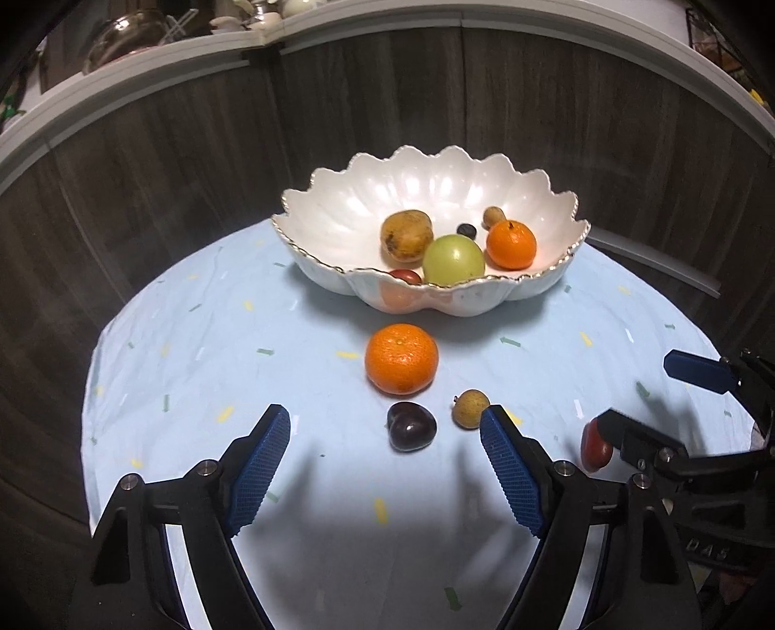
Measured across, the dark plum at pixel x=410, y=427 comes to 2.7cm.
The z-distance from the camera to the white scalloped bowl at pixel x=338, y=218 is 31.2cm.
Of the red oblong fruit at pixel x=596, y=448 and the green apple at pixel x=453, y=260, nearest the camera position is the red oblong fruit.
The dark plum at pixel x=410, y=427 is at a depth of 15.0cm.
